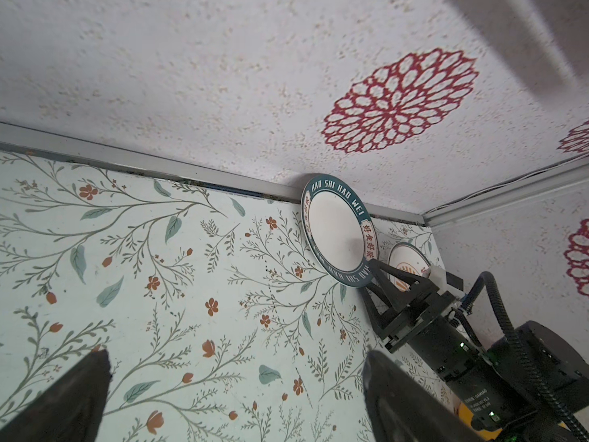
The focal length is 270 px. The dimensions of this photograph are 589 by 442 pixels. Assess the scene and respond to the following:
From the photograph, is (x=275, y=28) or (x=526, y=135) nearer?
(x=275, y=28)

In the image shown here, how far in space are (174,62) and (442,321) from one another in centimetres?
42.0

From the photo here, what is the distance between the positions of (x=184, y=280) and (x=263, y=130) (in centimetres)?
19.9

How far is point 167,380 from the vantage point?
24.1cm

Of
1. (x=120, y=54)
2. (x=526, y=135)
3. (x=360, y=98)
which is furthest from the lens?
(x=526, y=135)

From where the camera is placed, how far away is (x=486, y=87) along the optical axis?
37.2cm

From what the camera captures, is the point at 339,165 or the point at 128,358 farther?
the point at 339,165

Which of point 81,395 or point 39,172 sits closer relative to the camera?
point 81,395

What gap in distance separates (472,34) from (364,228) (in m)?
0.303

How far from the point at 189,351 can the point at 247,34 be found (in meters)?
0.285

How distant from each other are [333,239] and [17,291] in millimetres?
413

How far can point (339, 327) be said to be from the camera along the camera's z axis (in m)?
0.421

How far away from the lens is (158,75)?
0.230 m

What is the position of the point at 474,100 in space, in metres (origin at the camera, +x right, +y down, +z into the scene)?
(0.219, -0.142, 0.392)

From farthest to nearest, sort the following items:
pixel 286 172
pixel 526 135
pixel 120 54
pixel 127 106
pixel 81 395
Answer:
1. pixel 526 135
2. pixel 286 172
3. pixel 127 106
4. pixel 120 54
5. pixel 81 395

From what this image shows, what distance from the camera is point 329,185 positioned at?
1.642ft

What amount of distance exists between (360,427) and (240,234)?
0.934 feet

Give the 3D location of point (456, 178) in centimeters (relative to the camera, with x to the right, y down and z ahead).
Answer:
(31.5, -8.3, 62.8)

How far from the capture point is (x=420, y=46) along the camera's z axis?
0.288 metres

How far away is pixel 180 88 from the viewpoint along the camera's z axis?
249 millimetres

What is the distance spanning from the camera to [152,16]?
184mm

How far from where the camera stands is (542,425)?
331 mm

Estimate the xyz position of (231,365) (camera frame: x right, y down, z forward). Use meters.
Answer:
(-0.070, 0.147, 0.291)
